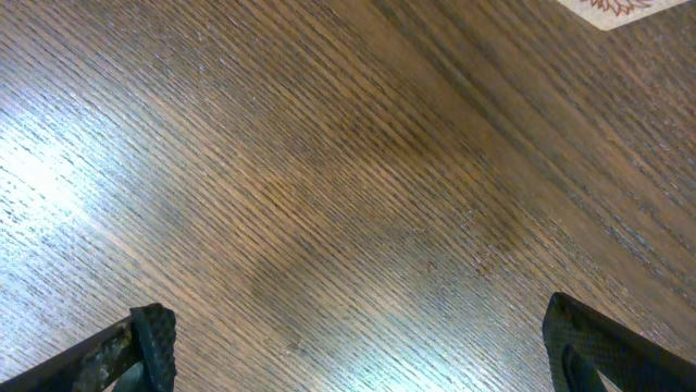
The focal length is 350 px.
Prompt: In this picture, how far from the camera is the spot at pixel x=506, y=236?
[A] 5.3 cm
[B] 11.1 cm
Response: B

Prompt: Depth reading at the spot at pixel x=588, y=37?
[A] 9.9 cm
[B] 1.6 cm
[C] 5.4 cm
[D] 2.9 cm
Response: A

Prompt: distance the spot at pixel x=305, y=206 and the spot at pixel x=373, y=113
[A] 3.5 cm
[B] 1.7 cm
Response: A

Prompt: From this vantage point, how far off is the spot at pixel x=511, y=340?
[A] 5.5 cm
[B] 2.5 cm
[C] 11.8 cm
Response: C

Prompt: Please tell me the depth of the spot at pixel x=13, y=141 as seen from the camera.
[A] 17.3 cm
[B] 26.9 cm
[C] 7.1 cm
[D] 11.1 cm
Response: D

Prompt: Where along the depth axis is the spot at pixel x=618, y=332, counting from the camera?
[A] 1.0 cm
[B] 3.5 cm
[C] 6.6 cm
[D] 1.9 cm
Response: C

